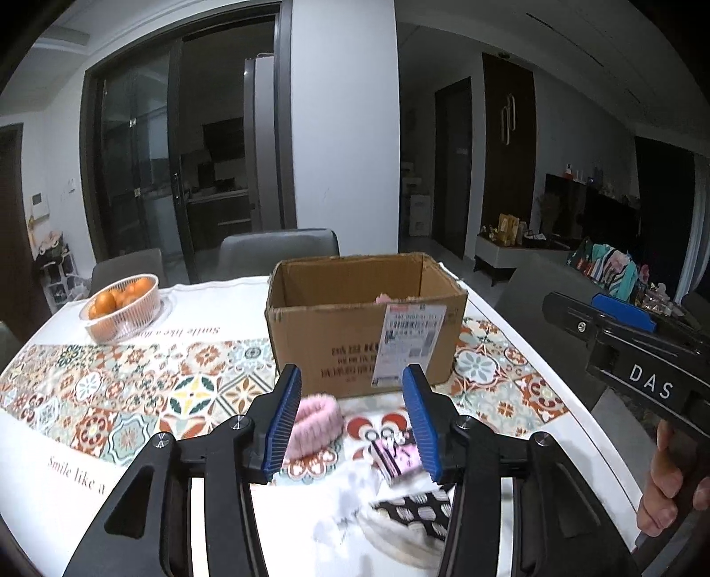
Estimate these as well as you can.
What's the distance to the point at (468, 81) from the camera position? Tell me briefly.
Maybe 1.90 meters.
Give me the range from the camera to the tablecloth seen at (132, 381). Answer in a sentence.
Its depth is about 0.36 meters.
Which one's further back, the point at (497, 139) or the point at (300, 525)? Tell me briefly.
The point at (497, 139), I'd say.
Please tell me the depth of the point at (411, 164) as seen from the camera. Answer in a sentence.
The point at (411, 164) sits about 3.60 meters away.
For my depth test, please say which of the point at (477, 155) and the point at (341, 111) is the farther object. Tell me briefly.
The point at (477, 155), by depth.
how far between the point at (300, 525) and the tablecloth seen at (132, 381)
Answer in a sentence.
It comes to 0.38 meters.
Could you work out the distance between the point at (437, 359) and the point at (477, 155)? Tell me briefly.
2.64 meters
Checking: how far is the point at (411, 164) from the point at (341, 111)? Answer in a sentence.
It comes to 2.79 meters.
